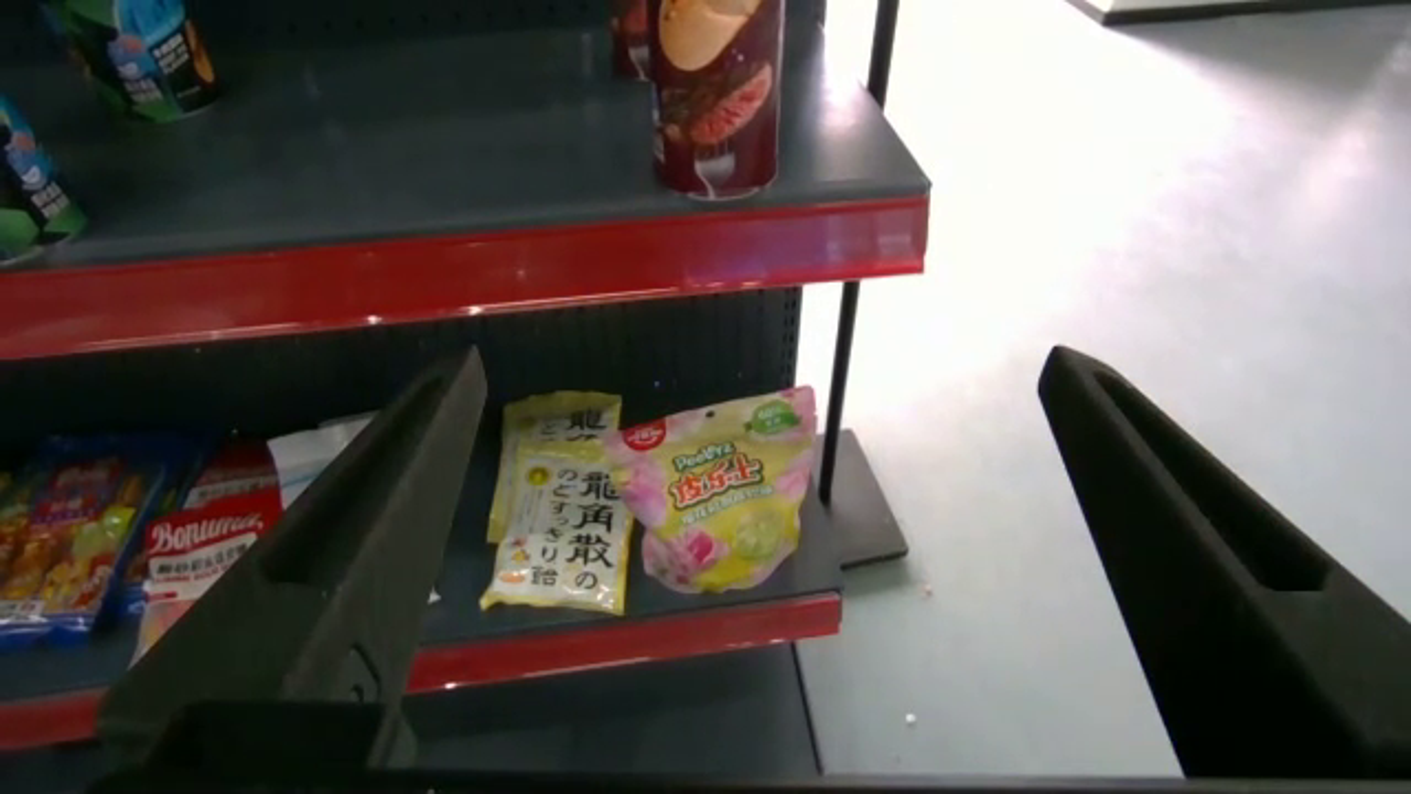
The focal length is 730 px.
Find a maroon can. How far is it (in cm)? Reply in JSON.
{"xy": [717, 36], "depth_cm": 31.3}
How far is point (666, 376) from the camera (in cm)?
86.6
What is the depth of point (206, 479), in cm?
77.0
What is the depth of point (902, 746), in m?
1.063
